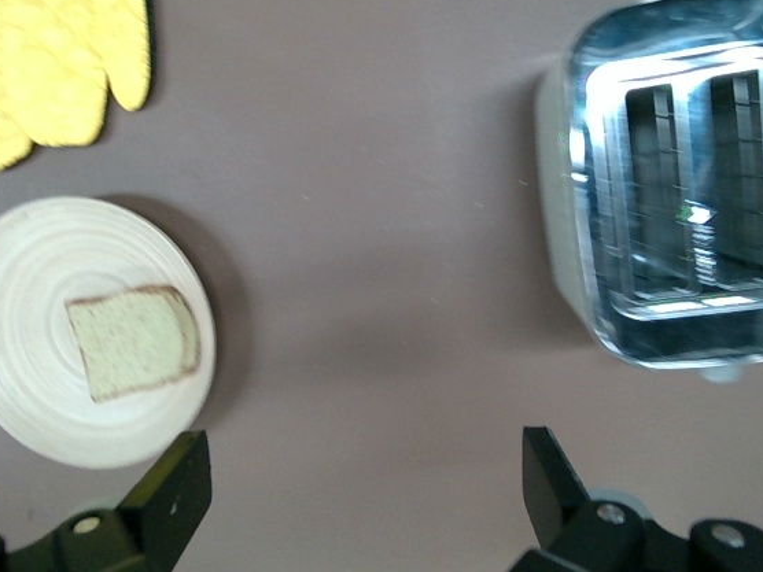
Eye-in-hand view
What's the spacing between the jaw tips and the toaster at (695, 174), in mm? 291 millimeters
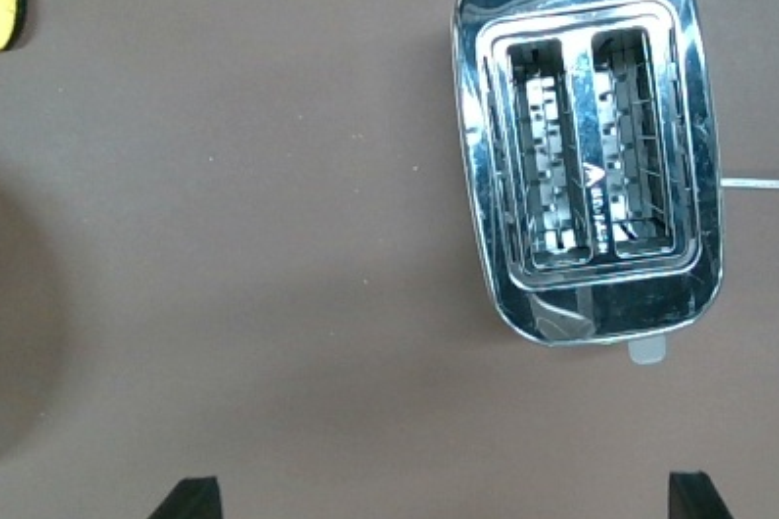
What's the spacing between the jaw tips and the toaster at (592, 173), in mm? 329 millimeters
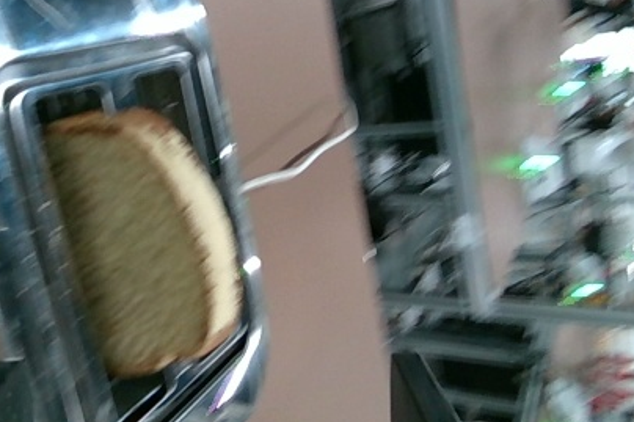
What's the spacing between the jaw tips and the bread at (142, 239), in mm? 77 millimeters
